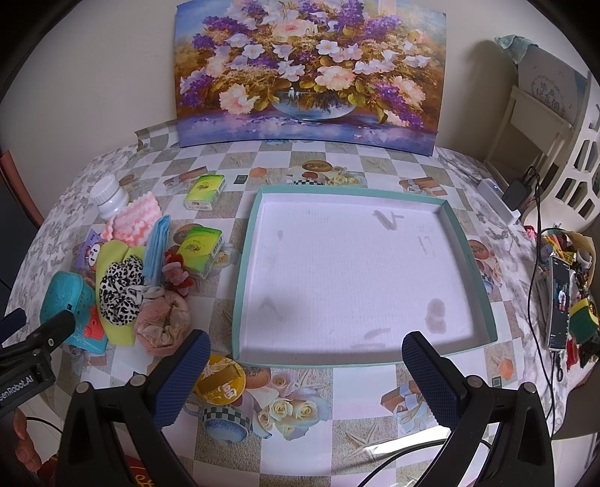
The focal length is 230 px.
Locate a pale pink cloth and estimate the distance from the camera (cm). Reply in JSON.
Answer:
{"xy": [163, 322], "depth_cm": 21.1}

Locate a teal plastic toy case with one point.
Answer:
[66,296]

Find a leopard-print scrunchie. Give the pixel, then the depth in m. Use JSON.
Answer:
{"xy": [118, 290], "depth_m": 0.210}

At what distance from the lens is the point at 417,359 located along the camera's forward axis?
8.5cm

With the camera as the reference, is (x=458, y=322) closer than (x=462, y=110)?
Yes

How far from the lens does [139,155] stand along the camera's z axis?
1.503 ft

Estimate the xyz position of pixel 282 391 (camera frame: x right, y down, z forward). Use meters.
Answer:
(-0.021, 0.126, 0.202)

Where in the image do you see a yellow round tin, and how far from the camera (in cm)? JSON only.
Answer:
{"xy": [221, 378], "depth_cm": 19.0}

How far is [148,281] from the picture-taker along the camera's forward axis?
232 mm

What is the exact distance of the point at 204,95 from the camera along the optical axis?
1.221 feet

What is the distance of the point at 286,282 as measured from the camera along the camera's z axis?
266 mm

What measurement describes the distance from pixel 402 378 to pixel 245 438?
6.80 inches

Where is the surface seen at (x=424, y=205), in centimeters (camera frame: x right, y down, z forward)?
(19.6, -9.5, 33.2)

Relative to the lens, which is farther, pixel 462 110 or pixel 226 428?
pixel 462 110

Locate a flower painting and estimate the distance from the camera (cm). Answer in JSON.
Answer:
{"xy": [308, 71], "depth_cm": 34.6}

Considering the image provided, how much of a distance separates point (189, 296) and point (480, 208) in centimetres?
53.2

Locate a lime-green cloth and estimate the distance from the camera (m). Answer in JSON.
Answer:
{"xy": [113, 255], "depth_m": 0.233}

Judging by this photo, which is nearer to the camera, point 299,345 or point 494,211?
point 299,345

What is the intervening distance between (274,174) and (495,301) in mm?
419

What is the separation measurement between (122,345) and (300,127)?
0.50 meters

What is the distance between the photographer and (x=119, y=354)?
0.20 metres

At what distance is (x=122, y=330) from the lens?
0.20 meters

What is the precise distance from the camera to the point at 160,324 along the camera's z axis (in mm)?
207
